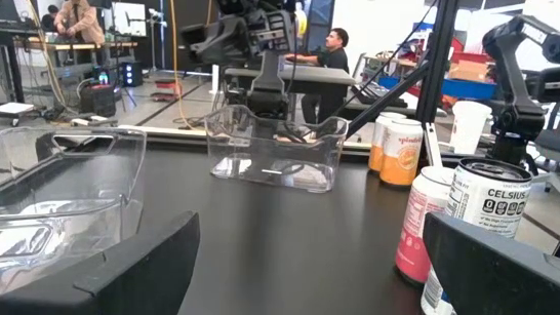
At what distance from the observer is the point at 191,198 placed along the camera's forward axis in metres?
0.528

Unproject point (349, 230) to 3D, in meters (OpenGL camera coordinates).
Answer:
(0.100, -0.105, -0.475)

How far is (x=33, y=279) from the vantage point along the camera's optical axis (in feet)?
1.087

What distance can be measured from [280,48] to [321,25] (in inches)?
147.32

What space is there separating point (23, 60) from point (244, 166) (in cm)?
374.2

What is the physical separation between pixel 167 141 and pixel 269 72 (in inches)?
11.92

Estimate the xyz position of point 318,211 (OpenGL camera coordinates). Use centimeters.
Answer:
(6.1, -8.6, -52.0)

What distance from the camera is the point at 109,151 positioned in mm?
699

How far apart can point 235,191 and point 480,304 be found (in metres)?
0.503

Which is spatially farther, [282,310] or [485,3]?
[485,3]

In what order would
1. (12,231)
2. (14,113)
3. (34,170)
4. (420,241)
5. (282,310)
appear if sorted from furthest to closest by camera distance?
(14,113), (34,170), (12,231), (420,241), (282,310)

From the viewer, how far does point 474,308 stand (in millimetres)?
82

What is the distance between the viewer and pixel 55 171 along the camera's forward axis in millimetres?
580

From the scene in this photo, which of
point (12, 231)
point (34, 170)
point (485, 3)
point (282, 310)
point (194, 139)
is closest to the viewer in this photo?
point (282, 310)

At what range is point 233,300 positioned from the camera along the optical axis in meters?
0.326

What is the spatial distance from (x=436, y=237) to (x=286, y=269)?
301mm

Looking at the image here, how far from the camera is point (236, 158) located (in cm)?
61.5

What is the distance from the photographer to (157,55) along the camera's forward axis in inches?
162.84

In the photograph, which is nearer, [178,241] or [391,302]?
[178,241]

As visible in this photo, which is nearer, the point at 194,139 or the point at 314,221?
the point at 314,221

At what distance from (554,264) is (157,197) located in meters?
0.520

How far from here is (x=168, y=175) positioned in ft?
1.990

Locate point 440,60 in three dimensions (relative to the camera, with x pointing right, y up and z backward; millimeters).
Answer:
(334, 203, -686)
